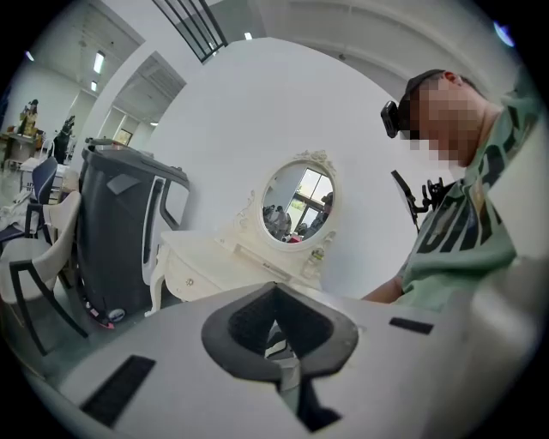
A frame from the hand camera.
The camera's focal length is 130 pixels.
**Estimate the camera's range to point (289, 126).**
33.6 in

**Determine whether point (307, 176) is positioned at a distance of less than 60 in from the camera. (Y/N)**
Y

**Give the 3D distance separating point (289, 126) and point (346, 159).**
18.9 in

**whats closer to the camera point (163, 220) or point (298, 133)**
Point (163, 220)

**how far apart point (342, 261) and point (307, 176)**
24.3 in

**Report the depth value at point (346, 159).**
30.3 in

